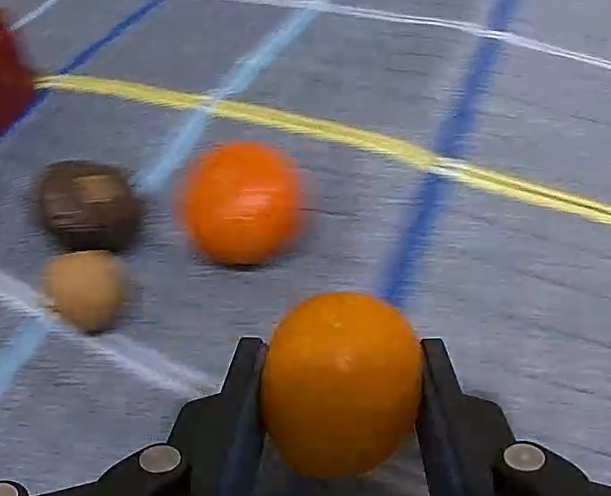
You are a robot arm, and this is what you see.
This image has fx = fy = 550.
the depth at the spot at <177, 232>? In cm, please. around 18.6 cm
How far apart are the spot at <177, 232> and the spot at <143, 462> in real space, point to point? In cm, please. around 11.8 cm
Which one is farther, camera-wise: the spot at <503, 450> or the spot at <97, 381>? the spot at <97, 381>
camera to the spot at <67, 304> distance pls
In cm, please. around 14.9 cm
